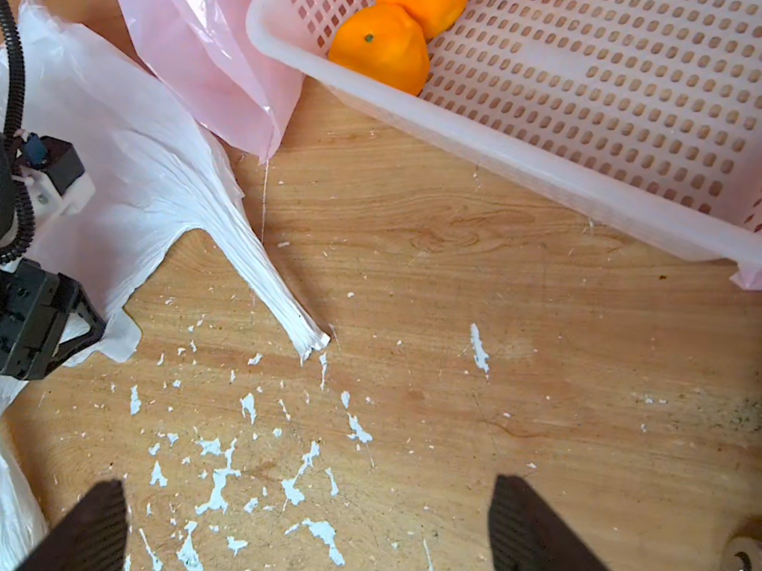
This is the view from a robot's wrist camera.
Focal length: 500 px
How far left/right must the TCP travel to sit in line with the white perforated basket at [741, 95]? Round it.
Right by 27 centimeters
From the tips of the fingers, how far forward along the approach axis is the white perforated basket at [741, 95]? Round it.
~26 centimeters
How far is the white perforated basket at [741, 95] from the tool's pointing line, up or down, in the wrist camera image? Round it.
Up by 1 centimeter
